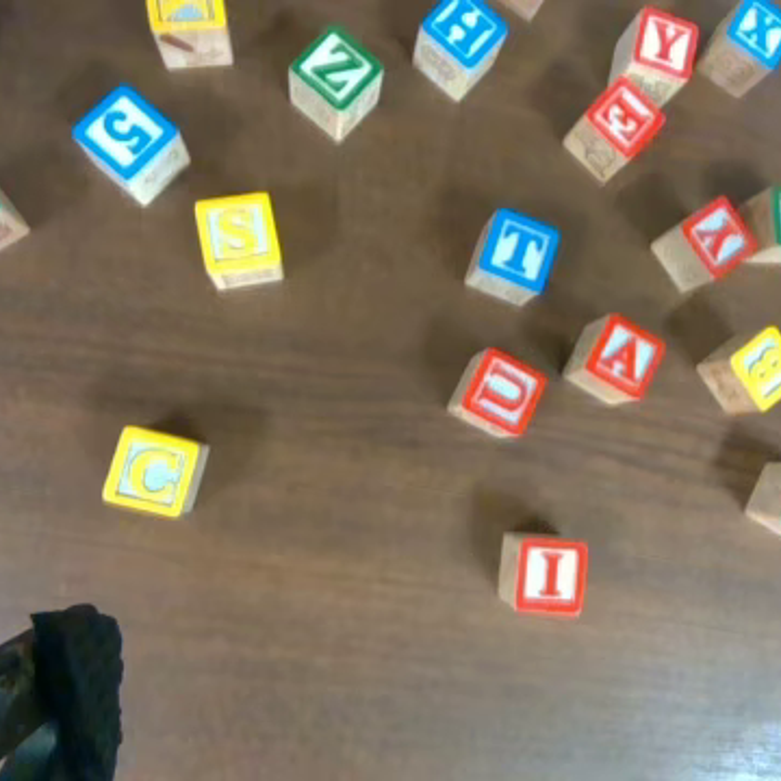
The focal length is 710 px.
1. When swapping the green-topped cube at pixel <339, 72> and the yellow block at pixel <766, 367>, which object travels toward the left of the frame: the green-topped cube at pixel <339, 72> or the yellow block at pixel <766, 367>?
The yellow block
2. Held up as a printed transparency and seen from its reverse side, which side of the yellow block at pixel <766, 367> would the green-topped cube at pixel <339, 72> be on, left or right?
Right
